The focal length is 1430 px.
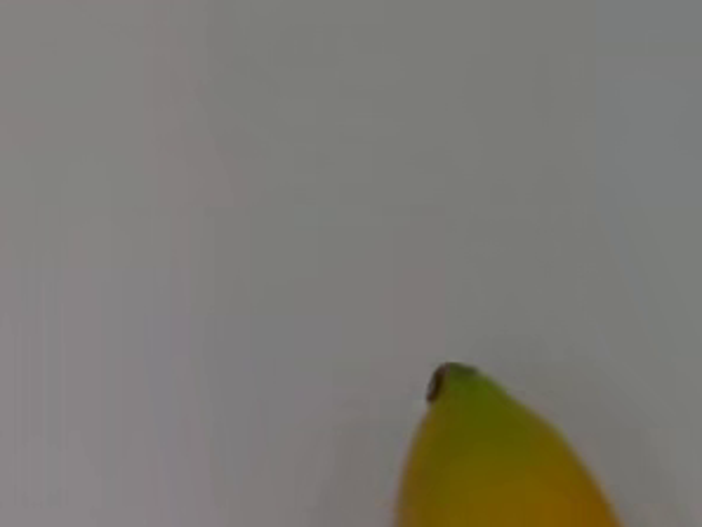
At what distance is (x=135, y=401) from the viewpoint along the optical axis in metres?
0.308

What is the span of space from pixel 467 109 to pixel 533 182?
2.4 centimetres

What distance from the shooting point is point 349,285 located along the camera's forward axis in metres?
0.313

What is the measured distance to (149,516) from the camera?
0.979 feet

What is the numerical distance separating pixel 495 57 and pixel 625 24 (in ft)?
0.107

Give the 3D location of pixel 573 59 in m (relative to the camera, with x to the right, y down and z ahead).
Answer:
(0.052, -0.048, 0.340)

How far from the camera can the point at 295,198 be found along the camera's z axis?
1.053 feet

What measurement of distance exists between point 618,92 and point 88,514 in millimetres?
153

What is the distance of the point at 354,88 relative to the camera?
335 millimetres

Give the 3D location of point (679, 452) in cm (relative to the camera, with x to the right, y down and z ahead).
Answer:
(6.9, 4.0, 31.0)

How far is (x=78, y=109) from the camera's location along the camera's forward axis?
1.085 feet

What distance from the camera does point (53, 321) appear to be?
0.307 m

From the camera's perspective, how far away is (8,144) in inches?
12.83

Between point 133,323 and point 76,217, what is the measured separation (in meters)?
0.029

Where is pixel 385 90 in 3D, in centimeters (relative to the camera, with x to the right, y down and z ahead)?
(0.8, -4.1, 33.4)

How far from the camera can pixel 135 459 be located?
0.303m

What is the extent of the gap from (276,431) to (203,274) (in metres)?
0.038

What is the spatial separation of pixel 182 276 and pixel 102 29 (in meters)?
0.070
